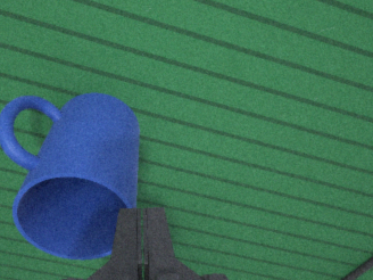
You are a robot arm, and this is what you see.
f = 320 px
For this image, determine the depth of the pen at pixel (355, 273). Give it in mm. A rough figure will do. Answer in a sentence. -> From where the picture was taken, the pen at pixel (355, 273) is about 425mm away.
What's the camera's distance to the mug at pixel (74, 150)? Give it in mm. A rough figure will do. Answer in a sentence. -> From the lens, the mug at pixel (74, 150) is about 192mm away.
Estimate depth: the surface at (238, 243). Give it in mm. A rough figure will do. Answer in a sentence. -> The surface at (238, 243) lies at roughly 387mm from the camera.
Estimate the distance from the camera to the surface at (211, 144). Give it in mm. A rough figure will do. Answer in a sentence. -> The range from the camera to the surface at (211, 144) is 304mm.
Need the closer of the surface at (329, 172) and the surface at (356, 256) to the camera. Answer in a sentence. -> Of the surface at (356, 256) and the surface at (329, 172), the one nearer the lens is the surface at (329, 172).
